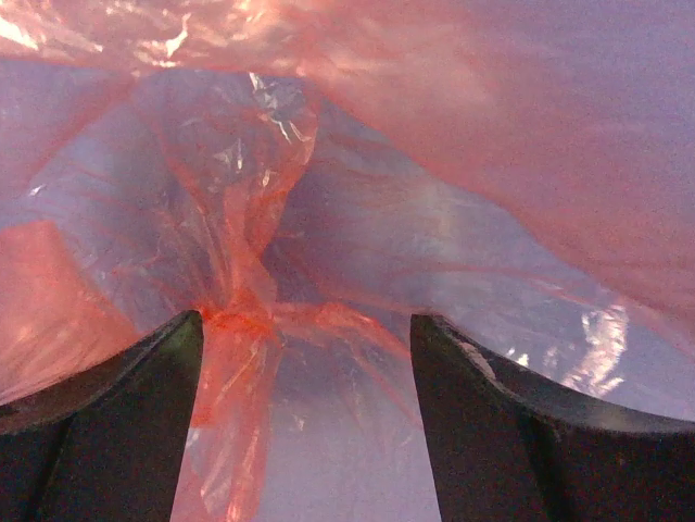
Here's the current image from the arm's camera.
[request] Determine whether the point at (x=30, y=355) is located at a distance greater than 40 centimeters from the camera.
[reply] no
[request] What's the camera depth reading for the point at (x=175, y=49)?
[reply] 16.6 centimeters
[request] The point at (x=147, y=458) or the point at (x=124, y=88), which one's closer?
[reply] the point at (x=147, y=458)
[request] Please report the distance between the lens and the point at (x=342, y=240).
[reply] 17.4 centimeters
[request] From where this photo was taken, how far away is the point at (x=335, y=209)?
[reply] 17.3 centimeters
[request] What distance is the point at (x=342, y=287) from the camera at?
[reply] 17.8 centimeters
